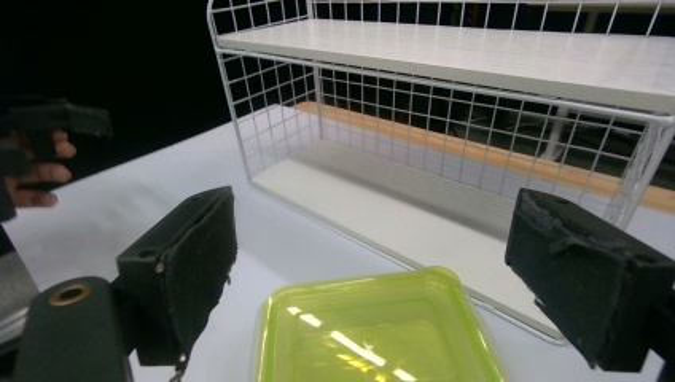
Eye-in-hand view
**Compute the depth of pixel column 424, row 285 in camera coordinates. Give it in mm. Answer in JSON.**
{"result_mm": 269}

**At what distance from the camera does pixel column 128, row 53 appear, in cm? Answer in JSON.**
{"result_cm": 66.2}

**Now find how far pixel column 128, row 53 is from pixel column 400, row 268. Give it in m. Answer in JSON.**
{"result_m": 0.658}

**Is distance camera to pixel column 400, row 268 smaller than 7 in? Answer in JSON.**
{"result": false}

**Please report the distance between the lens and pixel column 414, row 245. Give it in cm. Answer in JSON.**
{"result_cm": 35.4}

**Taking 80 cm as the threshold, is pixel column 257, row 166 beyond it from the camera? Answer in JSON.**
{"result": false}

